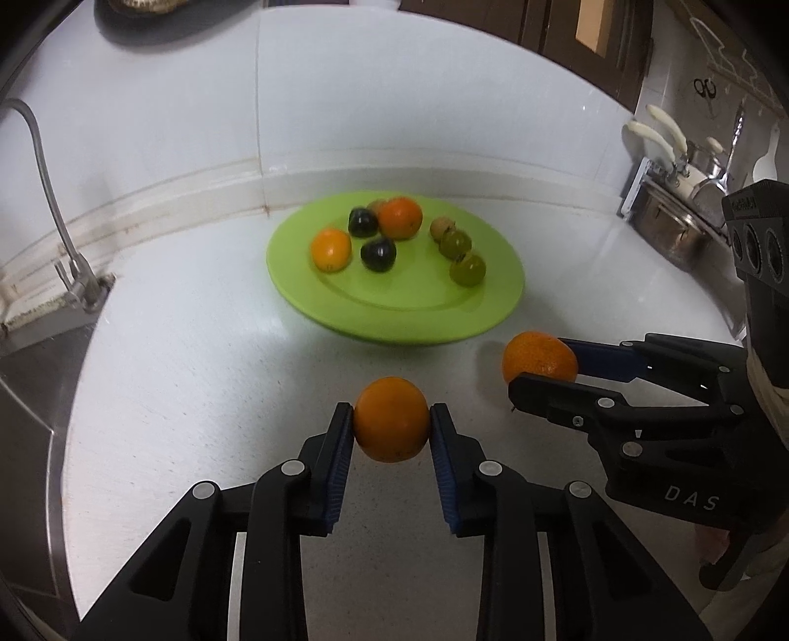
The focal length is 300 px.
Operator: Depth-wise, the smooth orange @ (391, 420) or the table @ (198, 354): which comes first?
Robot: The smooth orange
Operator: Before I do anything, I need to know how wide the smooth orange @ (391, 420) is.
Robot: About 1.1 in
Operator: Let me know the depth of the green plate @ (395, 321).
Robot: About 7.6 in
